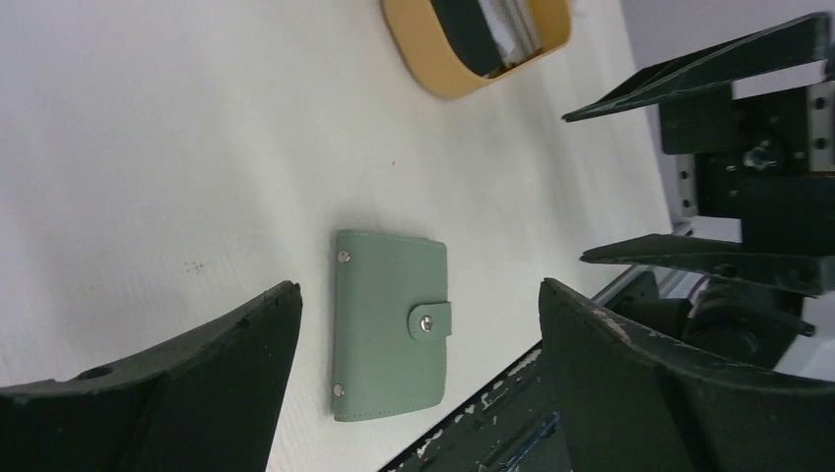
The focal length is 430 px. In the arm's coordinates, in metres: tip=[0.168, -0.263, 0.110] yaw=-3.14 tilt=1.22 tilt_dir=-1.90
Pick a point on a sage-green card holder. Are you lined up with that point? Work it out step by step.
Sage-green card holder: pixel (392, 324)
Going straight down, the gripper lands at: (293, 303)
Offset right in the picture ≈ 0.055 m
Offset up in the picture ≈ -0.011 m
Picture right, in the arm's axes = (cos(yaw), sin(yaw)) = (cos(-3.14), sin(-3.14)) = (-1.000, -0.002)
Picture up, in the arm's axes = (-sin(yaw), cos(yaw)) = (0.002, -1.000)
Move = offset right × picture right + offset up × picture up = 0.055 × (-1.000, -0.002) + (-0.011) × (0.002, -1.000) = (-0.055, 0.011) m
New position = tip + move = (0.168, -0.263) + (-0.055, 0.011) = (0.113, -0.252) m
Length of the move = √((-0.055)² + 0.011²) = 0.056 m
Lined up (within 0.02 m)? 0.056 ≥ 0.02, so no
